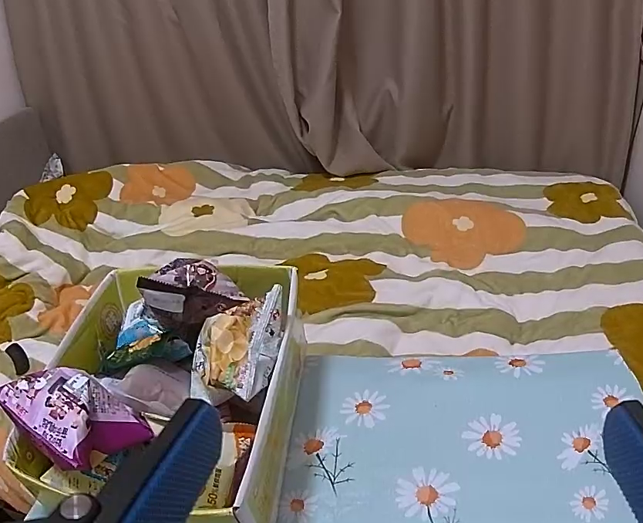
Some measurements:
**Question:** Point (332,332) and point (139,215): which one is nearer to the camera? Tell me briefly.
**Answer:** Point (332,332), I think.

**Question:** What's the depth of point (380,23) in this frame? Answer in a sentence.
**Answer:** I'd say 1.26 meters.

**Question:** I want to know how far point (420,335) is from the camera. Tell me briefly.
**Answer:** Roughly 0.83 meters from the viewpoint.

**Question:** please estimate depth for point (34,65)
Answer in a sentence.
**Answer:** That's 1.38 meters.

**Question:** Let me know the depth of point (291,399). Answer in a sentence.
**Answer:** Its depth is about 0.48 meters.

**Question:** Could you estimate how far point (321,119) is from the camera? Answer in a sentence.
**Answer:** The depth is 1.33 meters.

**Question:** What is the distance between point (321,119) and point (420,335), measured point to point? Tell me briefly.
**Answer:** About 0.76 meters.

